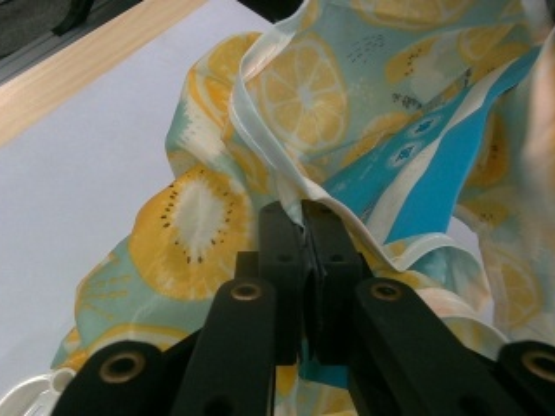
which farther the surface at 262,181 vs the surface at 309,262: the surface at 262,181
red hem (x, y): not in frame
